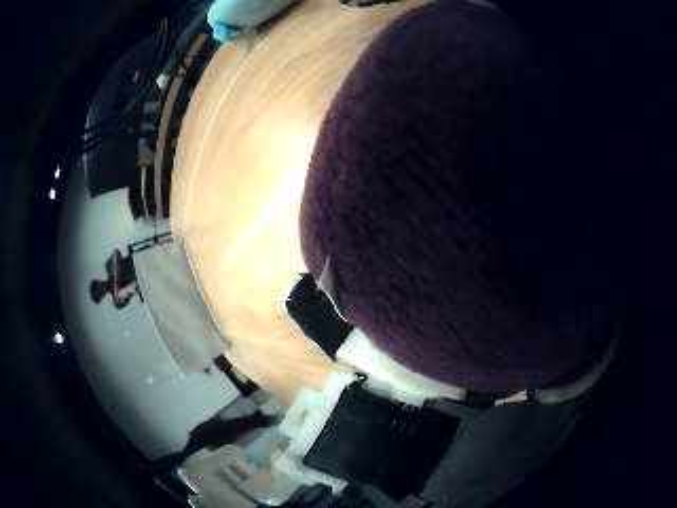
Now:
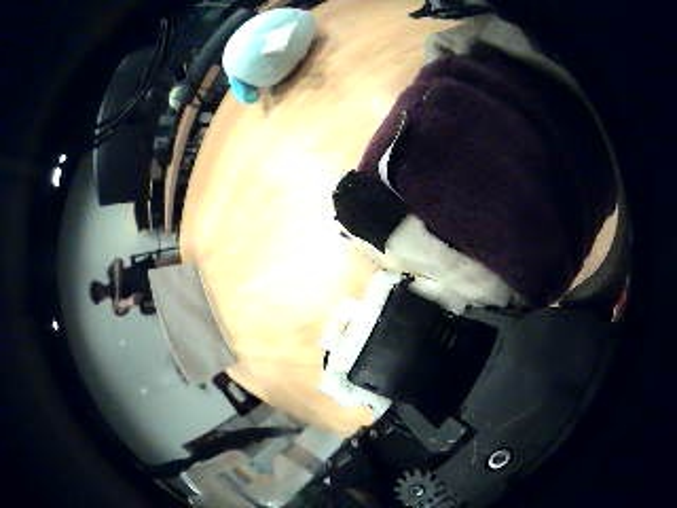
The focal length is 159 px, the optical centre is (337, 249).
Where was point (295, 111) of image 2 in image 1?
[284, 36]
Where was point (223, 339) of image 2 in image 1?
[213, 322]
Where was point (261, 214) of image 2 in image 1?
[234, 159]
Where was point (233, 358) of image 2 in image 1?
[225, 342]
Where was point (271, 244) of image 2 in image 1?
[245, 196]
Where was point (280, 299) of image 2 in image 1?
[260, 273]
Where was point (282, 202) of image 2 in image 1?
[259, 132]
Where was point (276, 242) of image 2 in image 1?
[250, 191]
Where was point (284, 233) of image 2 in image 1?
[260, 175]
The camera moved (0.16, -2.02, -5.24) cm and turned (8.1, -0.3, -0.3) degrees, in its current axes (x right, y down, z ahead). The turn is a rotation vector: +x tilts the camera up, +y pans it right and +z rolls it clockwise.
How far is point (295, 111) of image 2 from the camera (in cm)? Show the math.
Match in image 1: (284, 36)
Lens distortion: too large to triangulate
Estimated depth ≈ 12.4 cm
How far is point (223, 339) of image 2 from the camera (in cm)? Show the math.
Match in image 1: (213, 322)
Lens distortion: too large to triangulate
Estimated depth ≈ 34.7 cm
